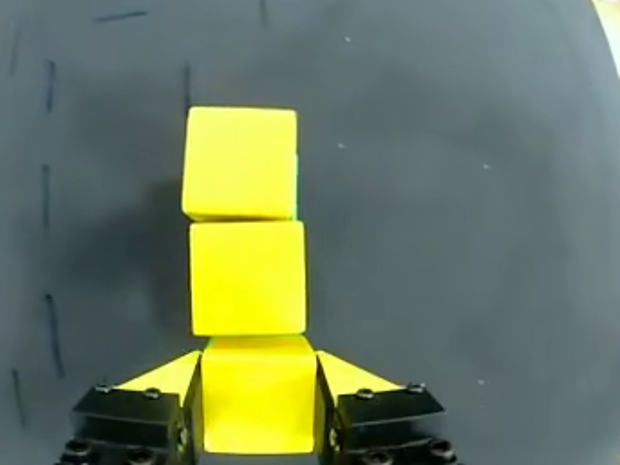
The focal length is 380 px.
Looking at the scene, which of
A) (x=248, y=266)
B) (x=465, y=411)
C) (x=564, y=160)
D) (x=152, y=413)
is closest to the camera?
(x=152, y=413)

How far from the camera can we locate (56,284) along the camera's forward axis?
0.549 feet

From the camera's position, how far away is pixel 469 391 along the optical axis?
204mm

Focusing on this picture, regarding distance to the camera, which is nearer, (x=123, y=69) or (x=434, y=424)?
(x=434, y=424)

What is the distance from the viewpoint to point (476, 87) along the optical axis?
218 millimetres

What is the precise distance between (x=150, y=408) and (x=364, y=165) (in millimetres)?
161

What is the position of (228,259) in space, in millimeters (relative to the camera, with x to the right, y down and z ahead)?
(-21, 7, 99)

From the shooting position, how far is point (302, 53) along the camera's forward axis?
0.199m

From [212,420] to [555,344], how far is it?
23.7cm

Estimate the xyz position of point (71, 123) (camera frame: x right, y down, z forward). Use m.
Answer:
(-0.130, -0.059, 0.174)

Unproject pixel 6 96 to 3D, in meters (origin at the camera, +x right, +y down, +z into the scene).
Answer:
(-0.182, -0.082, 0.166)

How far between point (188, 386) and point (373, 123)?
0.545 feet

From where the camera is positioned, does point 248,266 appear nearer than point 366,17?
Yes

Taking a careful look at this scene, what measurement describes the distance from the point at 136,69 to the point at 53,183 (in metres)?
0.079

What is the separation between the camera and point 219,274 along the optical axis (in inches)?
3.87

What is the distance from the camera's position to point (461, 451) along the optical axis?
202 millimetres

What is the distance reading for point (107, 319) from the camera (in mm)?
172

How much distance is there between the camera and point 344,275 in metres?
0.194

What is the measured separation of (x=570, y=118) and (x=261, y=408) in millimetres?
287

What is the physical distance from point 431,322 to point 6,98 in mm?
285

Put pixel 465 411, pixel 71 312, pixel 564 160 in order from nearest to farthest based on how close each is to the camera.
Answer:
pixel 71 312 < pixel 465 411 < pixel 564 160

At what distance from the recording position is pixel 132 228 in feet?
0.581
